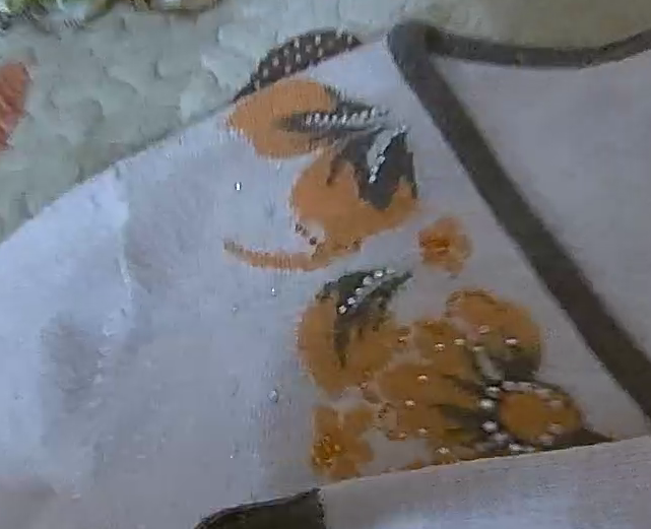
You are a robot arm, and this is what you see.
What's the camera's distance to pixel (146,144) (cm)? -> Approx. 20.2 centimeters
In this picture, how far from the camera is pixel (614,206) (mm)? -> Approx. 152 millimeters
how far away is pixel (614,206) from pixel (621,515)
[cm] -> Approx. 7.9 centimeters
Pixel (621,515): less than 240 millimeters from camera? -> Yes
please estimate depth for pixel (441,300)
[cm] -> Approx. 15.0 centimeters
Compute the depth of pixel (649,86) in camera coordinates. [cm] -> Approx. 16.6 centimeters
